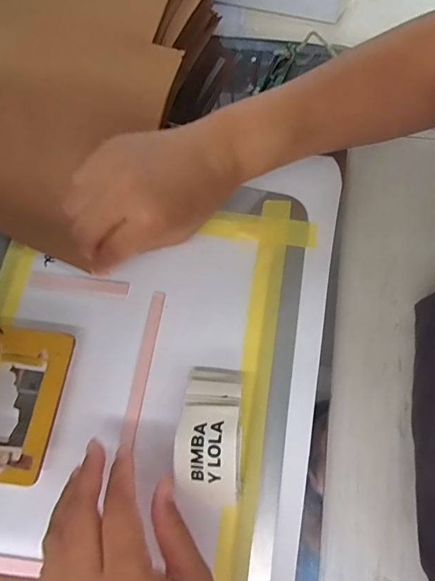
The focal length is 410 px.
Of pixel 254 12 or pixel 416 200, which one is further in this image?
pixel 254 12

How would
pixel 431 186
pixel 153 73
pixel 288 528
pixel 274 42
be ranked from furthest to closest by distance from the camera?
pixel 274 42 > pixel 431 186 > pixel 153 73 > pixel 288 528

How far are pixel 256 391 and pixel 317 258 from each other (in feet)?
0.40

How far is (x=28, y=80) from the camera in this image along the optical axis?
1.225 ft

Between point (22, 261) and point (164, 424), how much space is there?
18.6cm

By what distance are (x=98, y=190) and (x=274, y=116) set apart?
5.33 inches

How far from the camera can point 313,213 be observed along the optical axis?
0.35 metres

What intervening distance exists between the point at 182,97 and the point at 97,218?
0.630ft

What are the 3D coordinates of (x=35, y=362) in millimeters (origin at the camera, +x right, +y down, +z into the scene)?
(-132, 53, 324)

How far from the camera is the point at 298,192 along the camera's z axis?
1.182 feet

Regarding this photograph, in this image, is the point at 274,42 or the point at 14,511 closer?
the point at 14,511

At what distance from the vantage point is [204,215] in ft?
1.00

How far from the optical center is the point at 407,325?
329 millimetres

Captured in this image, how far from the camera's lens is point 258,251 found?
0.34 metres

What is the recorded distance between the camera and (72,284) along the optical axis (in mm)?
362

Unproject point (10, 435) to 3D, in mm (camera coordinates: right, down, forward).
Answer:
(-150, 108, 326)

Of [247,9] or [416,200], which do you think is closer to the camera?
[416,200]

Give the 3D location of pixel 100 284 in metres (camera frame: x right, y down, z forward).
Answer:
(-0.094, -0.005, 0.358)

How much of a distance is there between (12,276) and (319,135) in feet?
0.91

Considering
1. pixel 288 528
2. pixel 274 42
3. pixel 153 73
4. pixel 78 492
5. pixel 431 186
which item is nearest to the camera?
pixel 78 492

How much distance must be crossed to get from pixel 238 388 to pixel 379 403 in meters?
0.12

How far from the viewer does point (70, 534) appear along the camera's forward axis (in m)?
0.23

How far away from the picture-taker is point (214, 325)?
334 mm
